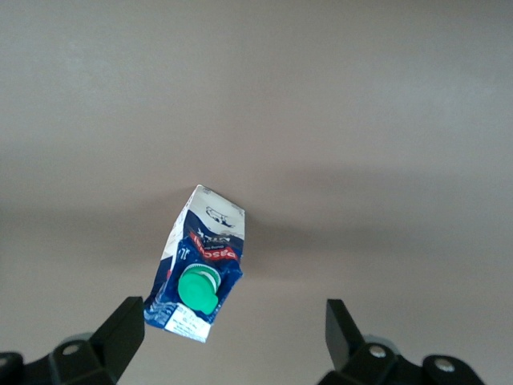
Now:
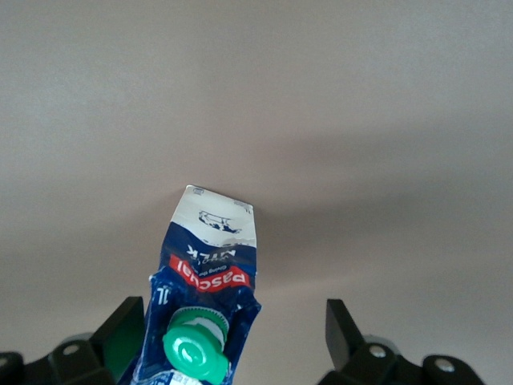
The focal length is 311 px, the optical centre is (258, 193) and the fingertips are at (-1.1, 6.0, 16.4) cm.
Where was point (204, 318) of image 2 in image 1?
[207, 272]
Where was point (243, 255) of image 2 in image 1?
[235, 242]
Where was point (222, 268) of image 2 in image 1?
[220, 247]
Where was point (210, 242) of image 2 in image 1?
[212, 230]
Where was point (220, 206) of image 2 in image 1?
[221, 206]
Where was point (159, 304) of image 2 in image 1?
[181, 258]
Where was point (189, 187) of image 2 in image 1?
[199, 186]
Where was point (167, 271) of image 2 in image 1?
[189, 239]
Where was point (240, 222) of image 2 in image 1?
[234, 220]
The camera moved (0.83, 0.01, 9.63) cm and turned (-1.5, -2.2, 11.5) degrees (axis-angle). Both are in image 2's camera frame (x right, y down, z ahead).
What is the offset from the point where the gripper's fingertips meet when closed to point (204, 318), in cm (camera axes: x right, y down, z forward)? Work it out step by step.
Match in image 1: (207, 272)
Lens distortion: small
Without the rotation = (207, 272) rotated by (1.5, 2.2, -11.5) degrees = (235, 270)
Parallax in y = 270 - 318 = -48 px
Pixels from centre = 270 - 193 = 77 px
Depth = (focal length * move down - pixels from centre * move ahead) / parallax = (311 * 0.01 - 77 * 9.63) / (-48) = (3.11 - 741.51) / (-48) = -738.4 / (-48) = 15.4 cm
Right of the camera = (x - centre x) * depth / focal length = (204 - 258) * 15.4 / 311 = -2.7 cm
Down from the camera = (y - centre y) * depth / focal length = (318 - 193) * 15.4 / 311 = 6.2 cm
From the fingertips = (right, down, depth) - fingertips = (-2.7, 6.2, 15.4) - (-1.1, 6.0, 16.4) = (-1.6, 0.2, -1.0) cm
Between the fingers? yes
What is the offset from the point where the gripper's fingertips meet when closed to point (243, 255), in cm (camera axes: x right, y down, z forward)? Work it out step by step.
Match in image 1: (235, 242)
Lens distortion: small
Without the rotation = (235, 242) rotated by (1.5, 2.2, -11.5) degrees = (256, 236)
Parallax in y = 236 - 255 = -19 px
Pixels from centre = 236 - 193 = 43 px
Depth = (focal length * move down - pixels from centre * move ahead) / parallax = (311 * 0.01 - 43 * 9.63) / (-19) = (3.11 - 414.09) / (-19) = -410.98 / (-19) = 21.6 cm
Right of the camera = (x - centre x) * depth / focal length = (243 - 258) * 21.6 / 311 = -1.0 cm
Down from the camera = (y - centre y) * depth / focal length = (255 - 193) * 21.6 / 311 = 4.3 cm
From the fingertips = (right, down, depth) - fingertips = (-1.0, 4.3, 21.6) - (-1.1, 6.0, 16.4) = (0.1, -1.7, 5.2) cm
Between the fingers? no
